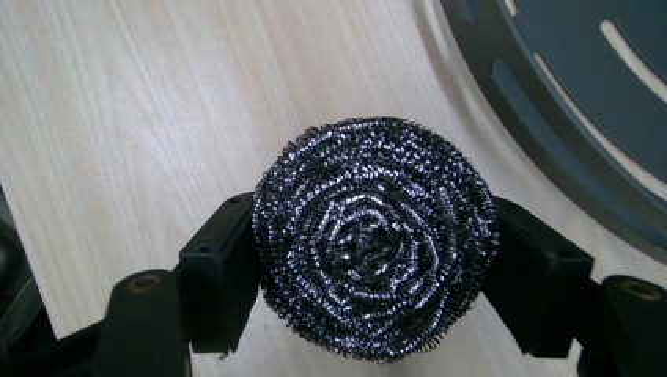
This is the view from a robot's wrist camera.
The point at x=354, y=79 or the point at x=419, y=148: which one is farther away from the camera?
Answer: the point at x=354, y=79
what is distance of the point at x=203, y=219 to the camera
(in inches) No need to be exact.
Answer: The depth is 6 inches.
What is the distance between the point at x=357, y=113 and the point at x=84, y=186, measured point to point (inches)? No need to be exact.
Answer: 5 inches or so.
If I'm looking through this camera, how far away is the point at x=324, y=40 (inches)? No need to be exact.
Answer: About 7 inches from the camera.
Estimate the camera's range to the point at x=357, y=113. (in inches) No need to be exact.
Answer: I'd estimate 7 inches.
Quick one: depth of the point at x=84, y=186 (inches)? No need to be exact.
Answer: Roughly 6 inches from the viewpoint.
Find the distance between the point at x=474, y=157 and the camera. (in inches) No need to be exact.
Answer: About 7 inches from the camera.
